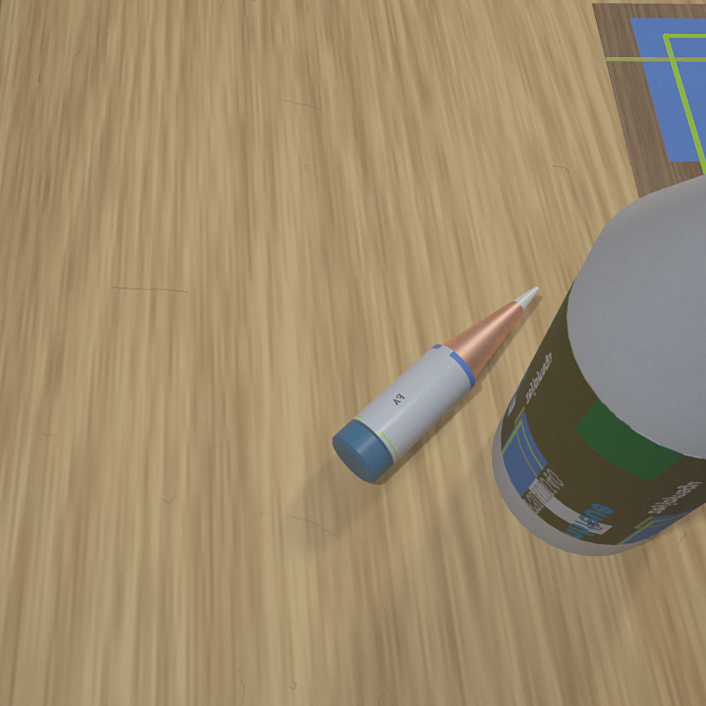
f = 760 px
So how far away from us is the marker at (423, 395) in this picture (cm)? A rough figure will do.
About 23 cm

Could you estimate how far the spot at (636, 356) is from the camera (cm)? A rough figure will do.
About 14 cm

So how far away from us is the spot at (123, 233) in this picture (cm)? A rough figure will do.
About 28 cm

Can you measure the spot at (123, 319) to the marker at (423, 395) (cm)? A rough figure will do.
About 11 cm

Measure how far the spot at (673, 361) and the spot at (599, 450) are from each other. [cm] A rough figure will do.
About 4 cm

i need the depth for the spot at (599, 450)
[cm] A rough figure will do.
About 17 cm

distance from the spot at (636, 356) to the spot at (123, 233) (cm)? A rough figure will do.
About 20 cm

How far does the spot at (673, 361) lie from the point of view of this shot (cm)? A rough figure will do.
About 14 cm

